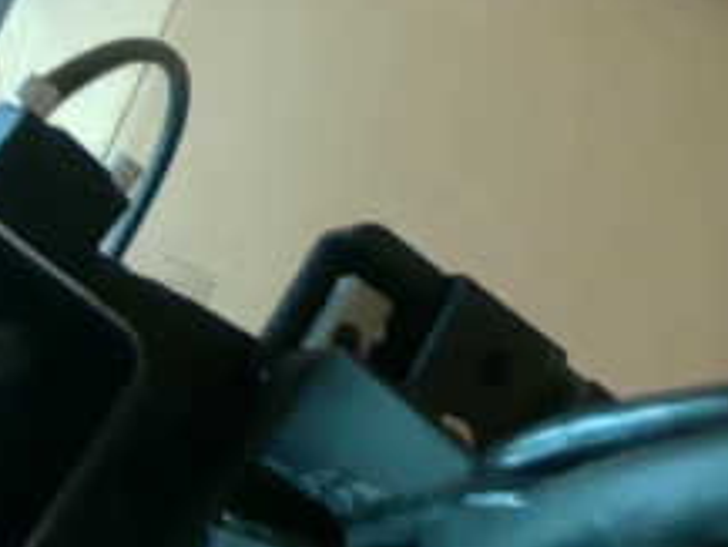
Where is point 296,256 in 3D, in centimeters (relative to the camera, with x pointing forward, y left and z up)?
(109.7, 6.2, 1.7)

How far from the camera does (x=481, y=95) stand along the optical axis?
1.098 metres

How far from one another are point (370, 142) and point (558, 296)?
24.4 cm

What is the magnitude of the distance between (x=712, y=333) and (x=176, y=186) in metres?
0.558

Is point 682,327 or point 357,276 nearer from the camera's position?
point 357,276

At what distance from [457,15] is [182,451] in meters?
0.989

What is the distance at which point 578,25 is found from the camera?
43.20 inches

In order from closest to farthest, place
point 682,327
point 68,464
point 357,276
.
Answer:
point 68,464 < point 357,276 < point 682,327

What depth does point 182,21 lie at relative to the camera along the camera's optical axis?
1114 millimetres

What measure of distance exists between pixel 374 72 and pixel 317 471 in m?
0.976

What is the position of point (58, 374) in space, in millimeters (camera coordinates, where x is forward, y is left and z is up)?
(148, 39, -13)

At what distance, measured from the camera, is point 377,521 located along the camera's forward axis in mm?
145

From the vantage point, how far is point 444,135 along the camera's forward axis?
109.8 cm

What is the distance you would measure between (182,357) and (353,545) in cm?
3.7

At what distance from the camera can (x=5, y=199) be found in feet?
0.459

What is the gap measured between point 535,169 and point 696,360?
0.255 m

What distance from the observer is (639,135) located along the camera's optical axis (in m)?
1.093

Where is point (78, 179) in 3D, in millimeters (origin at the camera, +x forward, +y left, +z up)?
(147, 36, 12)

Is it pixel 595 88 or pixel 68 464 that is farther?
pixel 595 88

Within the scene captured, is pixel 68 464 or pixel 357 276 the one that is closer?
pixel 68 464

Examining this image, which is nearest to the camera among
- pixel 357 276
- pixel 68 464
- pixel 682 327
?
pixel 68 464

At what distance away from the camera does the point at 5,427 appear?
0.474 feet

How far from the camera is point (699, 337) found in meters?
1.084
